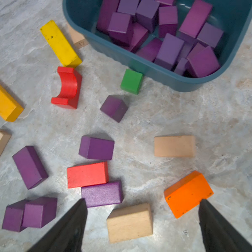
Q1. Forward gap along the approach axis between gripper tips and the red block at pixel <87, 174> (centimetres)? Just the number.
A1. 10.3

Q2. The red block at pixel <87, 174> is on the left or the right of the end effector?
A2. left

